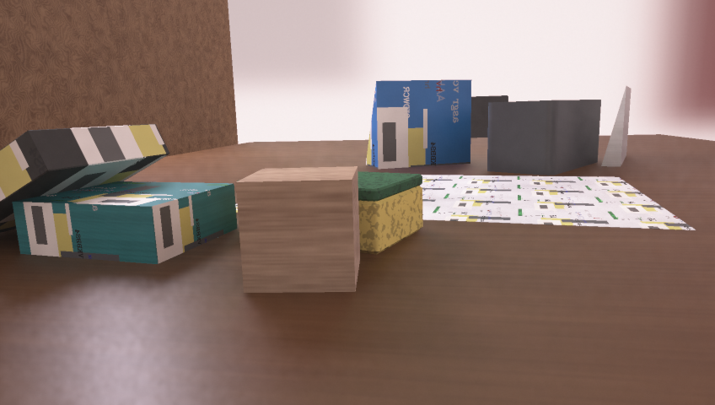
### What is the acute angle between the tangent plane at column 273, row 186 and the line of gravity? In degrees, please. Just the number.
0

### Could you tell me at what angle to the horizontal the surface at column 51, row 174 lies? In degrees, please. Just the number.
26

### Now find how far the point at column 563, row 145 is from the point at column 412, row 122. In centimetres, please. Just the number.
16.9

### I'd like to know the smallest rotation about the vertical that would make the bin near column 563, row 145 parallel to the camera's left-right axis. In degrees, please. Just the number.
48

